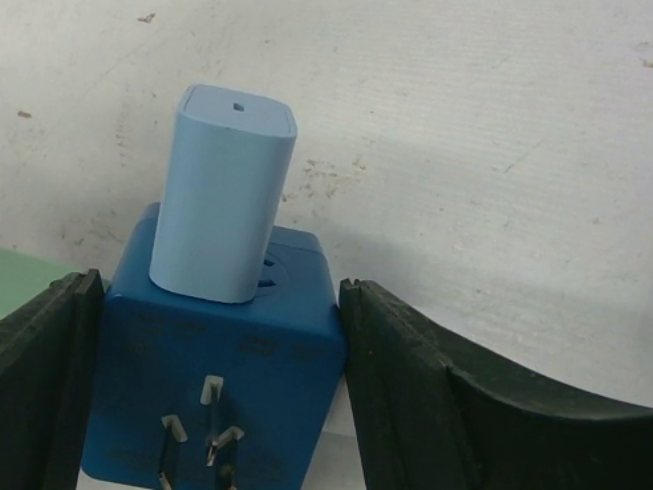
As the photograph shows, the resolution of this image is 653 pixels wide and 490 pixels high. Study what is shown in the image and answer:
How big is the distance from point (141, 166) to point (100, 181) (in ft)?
0.082

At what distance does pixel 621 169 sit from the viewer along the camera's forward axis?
0.717 feet

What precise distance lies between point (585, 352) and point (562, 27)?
0.415 ft

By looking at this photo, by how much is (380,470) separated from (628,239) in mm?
138

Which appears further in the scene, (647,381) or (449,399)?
(647,381)

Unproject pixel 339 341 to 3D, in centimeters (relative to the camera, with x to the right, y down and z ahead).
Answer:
(0.2, 2.2, 13.5)

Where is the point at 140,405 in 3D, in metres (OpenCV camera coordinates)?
(-0.045, 0.039, 0.135)

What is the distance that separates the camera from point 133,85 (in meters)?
0.295

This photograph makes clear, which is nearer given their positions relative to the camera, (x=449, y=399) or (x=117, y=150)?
(x=449, y=399)

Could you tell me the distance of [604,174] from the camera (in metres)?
0.219

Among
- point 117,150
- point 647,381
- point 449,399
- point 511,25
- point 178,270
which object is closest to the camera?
point 449,399

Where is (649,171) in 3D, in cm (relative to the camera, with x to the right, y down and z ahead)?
(10.9, -2.5, 21.6)

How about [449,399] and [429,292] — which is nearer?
[449,399]

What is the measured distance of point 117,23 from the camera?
313 mm

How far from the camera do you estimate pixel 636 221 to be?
21.2 cm

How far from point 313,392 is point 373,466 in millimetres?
23

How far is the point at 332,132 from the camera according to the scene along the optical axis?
254 millimetres

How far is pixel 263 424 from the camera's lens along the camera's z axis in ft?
0.465

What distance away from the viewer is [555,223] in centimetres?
21.9

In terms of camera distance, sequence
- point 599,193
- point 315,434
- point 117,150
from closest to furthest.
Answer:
point 315,434 → point 599,193 → point 117,150

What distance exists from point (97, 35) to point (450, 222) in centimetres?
22.9

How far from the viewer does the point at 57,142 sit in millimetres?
298

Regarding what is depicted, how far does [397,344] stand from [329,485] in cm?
12.7
